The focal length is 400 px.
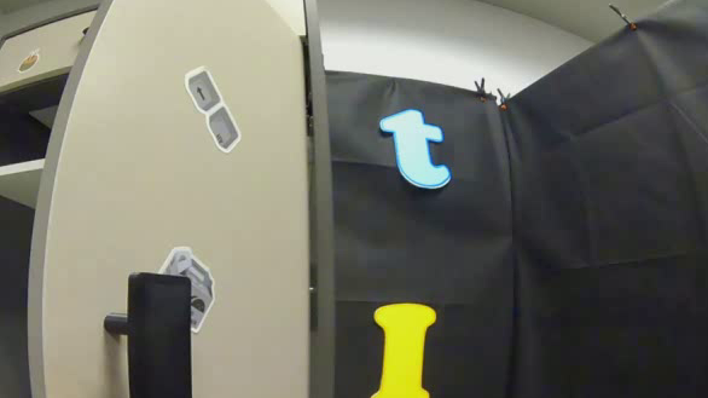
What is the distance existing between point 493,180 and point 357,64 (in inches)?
26.53

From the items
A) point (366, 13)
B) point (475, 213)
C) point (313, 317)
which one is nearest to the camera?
point (313, 317)

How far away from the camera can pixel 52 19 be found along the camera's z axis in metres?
0.417

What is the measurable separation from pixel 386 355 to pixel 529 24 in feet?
6.942

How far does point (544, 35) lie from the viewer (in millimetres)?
1861

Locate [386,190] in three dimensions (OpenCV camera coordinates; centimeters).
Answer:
(9.4, -2.9, 112.0)

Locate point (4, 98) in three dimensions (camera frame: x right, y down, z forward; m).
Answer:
(-0.500, -0.212, 0.387)

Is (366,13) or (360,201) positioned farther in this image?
(366,13)

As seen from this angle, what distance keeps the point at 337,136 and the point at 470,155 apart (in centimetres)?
43.6

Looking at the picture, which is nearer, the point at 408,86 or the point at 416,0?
the point at 408,86

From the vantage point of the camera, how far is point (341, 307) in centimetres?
97.7

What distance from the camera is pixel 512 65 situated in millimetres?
1638

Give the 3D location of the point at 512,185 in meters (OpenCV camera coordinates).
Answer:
(0.530, -0.069, 1.212)

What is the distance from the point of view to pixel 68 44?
0.400 metres

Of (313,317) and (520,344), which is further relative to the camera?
(520,344)

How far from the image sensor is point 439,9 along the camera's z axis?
170.0cm

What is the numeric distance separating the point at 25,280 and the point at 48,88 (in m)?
0.361

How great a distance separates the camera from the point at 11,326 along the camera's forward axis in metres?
0.393

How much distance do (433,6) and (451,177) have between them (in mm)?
1151

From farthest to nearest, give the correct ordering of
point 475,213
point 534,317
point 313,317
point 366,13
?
point 366,13 → point 475,213 → point 534,317 → point 313,317

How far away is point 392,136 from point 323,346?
0.963 metres

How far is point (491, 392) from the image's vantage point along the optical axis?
98.8 cm

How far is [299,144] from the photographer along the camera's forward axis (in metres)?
0.363
